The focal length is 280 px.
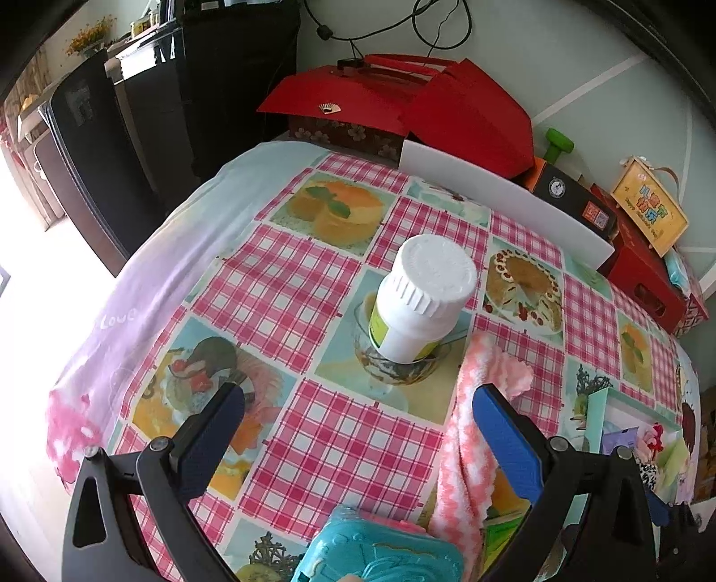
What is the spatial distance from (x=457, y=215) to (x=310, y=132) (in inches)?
16.10

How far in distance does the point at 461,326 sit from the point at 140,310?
310 millimetres

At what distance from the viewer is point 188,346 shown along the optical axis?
0.20 m

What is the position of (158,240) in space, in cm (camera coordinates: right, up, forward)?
(-23.1, 7.9, 25.1)

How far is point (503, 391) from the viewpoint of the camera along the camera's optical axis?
18.3 cm

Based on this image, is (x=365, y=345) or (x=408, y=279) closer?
(x=408, y=279)

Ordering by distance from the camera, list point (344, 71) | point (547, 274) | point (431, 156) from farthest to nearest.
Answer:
1. point (344, 71)
2. point (431, 156)
3. point (547, 274)

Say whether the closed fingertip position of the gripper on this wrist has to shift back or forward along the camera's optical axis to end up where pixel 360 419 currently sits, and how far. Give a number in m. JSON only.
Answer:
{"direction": "forward", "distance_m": 0.063}

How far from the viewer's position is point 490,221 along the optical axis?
312 millimetres

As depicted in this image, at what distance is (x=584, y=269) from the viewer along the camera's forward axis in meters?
0.30

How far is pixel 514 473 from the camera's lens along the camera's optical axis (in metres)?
0.07

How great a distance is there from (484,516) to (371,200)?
32.9 centimetres

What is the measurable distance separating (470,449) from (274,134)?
2.246ft

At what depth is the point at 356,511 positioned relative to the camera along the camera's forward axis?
140mm

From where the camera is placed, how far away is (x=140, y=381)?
0.576 feet

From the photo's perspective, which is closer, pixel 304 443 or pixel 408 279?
pixel 408 279

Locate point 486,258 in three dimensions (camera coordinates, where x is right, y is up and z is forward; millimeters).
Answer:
(146, 55, 282)

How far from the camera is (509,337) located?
0.781 feet

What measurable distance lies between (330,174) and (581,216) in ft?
1.27

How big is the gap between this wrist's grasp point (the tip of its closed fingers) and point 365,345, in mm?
95

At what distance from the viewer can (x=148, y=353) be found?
189mm

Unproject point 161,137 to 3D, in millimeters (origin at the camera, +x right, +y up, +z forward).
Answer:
(-447, 389, 416)

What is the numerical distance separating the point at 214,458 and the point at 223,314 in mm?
166

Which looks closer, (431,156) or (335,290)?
(335,290)

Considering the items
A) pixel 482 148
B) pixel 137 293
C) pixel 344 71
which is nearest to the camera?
pixel 137 293

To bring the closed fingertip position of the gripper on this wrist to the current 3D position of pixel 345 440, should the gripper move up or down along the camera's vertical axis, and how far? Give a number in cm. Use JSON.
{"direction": "down", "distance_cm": 6.2}

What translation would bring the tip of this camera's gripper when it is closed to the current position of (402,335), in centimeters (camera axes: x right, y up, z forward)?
(2.9, 1.8, 3.9)
